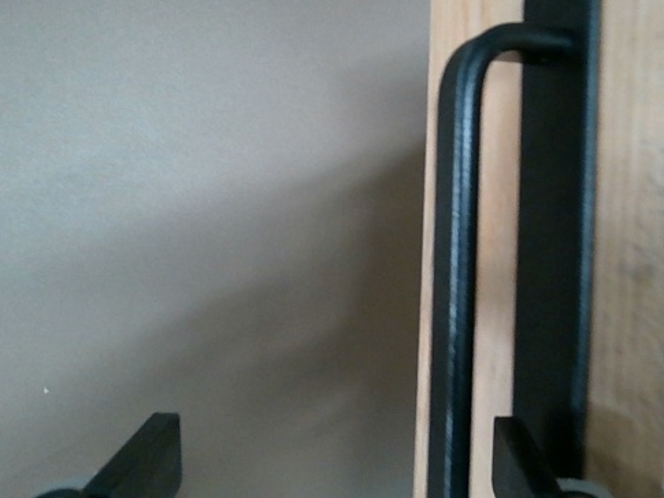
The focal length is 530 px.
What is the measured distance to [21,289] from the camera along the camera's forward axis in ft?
1.088

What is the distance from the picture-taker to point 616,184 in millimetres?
124

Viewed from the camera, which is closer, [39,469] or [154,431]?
[154,431]

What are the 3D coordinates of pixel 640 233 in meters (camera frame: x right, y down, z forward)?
(0.072, -0.004, 0.118)

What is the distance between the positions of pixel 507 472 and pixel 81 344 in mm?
292

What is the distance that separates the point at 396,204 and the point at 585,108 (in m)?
0.263

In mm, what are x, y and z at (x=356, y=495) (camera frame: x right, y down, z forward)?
(19, 185, 405)

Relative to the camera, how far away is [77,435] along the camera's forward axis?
348mm

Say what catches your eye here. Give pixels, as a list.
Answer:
- long thin black wire handle (456, 290)

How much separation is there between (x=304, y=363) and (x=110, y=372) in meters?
0.126

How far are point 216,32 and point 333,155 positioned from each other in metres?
0.111

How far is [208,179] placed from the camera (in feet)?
1.161

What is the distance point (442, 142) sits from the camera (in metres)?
0.131

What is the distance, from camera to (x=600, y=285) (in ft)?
0.423

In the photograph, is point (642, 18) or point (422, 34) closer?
point (642, 18)

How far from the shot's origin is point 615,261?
124 mm

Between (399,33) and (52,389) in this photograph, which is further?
(399,33)

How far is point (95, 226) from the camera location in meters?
0.339
